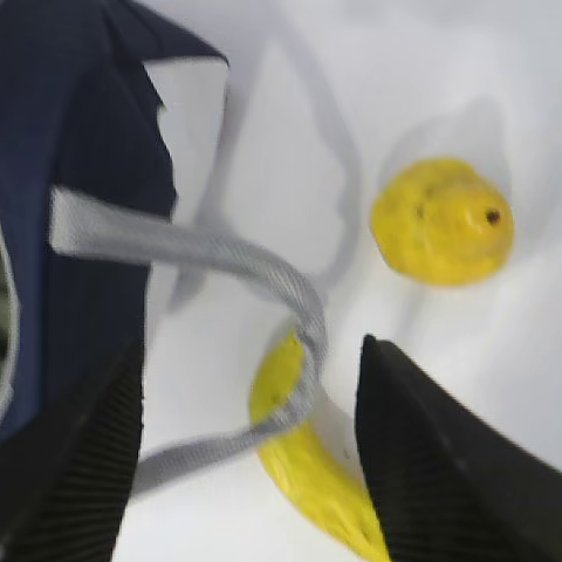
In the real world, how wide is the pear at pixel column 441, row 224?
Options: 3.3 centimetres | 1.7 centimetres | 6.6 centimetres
6.6 centimetres
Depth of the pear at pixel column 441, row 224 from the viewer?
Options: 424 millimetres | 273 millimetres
273 millimetres
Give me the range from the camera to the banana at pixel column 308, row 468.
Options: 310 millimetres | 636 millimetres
310 millimetres
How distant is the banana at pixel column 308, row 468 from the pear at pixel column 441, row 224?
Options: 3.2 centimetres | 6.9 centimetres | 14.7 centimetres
14.7 centimetres
